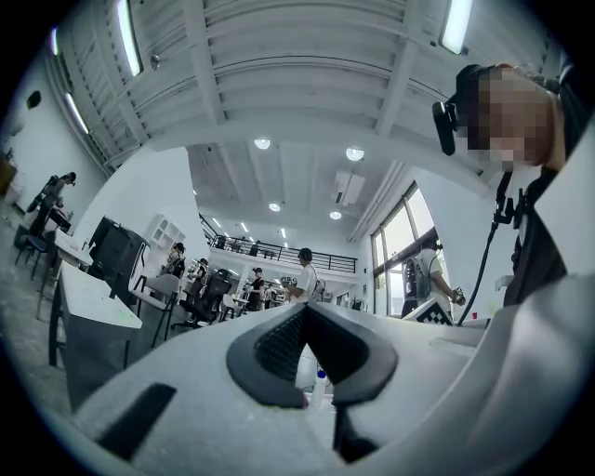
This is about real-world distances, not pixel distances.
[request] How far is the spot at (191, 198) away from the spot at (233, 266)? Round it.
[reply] 369 centimetres
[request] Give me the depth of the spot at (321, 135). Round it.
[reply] 130 centimetres
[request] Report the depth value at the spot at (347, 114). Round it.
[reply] 124 centimetres
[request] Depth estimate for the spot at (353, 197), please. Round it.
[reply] 527 centimetres
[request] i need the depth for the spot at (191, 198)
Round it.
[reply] 340 centimetres
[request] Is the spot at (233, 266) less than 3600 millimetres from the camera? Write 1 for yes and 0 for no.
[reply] 0
